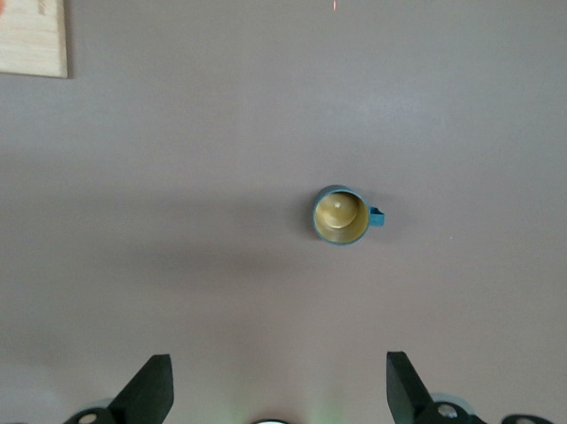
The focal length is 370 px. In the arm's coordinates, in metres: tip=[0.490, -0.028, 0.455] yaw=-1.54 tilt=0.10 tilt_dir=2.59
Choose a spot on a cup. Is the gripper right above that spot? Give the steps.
Cup: at (344, 216)
Spot straight below the gripper: (309, 208)
Error right in the picture ≈ 0.058 m
Error up in the picture ≈ -0.012 m
Picture right, in the arm's axes = (cos(yaw), sin(yaw)) = (cos(-1.54), sin(-1.54)) = (0.031, -1.000)
Picture up, in the arm's axes = (-sin(yaw), cos(yaw)) = (1.000, 0.031)
Move = error right × picture right + error up × picture up = 0.058 × (0.031, -1.000) + (-0.012) × (1.000, 0.031) = (-0.010, -0.058) m
New position = tip + move = (0.490, -0.028) + (-0.010, -0.058) = (0.480, -0.086) m
Distance to move = √((-0.010)² + (-0.058)²) = 0.059 m
Lined up (within 0.02 m)? 0.059 ≥ 0.02, so no
